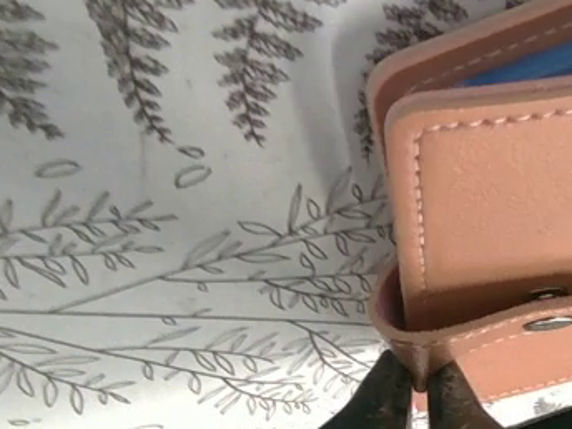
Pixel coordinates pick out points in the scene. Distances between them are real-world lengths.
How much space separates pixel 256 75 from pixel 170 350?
0.058 meters

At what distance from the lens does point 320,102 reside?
10.1cm

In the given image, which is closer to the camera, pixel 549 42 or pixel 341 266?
pixel 549 42

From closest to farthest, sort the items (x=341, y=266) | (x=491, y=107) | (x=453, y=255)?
(x=491, y=107)
(x=453, y=255)
(x=341, y=266)

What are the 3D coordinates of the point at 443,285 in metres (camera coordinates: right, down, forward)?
(0.026, 0.011, 0.114)

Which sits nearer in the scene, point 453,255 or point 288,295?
point 453,255

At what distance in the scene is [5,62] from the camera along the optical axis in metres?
0.086

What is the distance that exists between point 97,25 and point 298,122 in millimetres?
29

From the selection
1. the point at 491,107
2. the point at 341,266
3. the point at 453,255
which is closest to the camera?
the point at 491,107

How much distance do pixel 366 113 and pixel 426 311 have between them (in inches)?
1.41

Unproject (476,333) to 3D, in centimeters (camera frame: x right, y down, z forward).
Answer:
(3.3, 2.1, 12.0)

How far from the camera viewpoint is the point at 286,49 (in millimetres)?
93

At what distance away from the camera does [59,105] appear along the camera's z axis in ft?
0.299

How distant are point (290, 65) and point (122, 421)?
84 mm

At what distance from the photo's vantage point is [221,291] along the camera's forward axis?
0.410 ft

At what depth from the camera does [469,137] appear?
90 millimetres

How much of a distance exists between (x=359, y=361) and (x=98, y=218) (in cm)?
7.3

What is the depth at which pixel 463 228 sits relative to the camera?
10.4 centimetres

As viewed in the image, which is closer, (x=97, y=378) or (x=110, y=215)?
(x=110, y=215)

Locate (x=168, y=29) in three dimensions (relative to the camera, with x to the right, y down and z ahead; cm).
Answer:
(-1.3, -2.1, 8.7)

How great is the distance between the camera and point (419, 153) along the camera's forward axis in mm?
92

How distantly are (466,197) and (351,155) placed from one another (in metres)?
0.020

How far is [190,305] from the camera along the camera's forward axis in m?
0.125
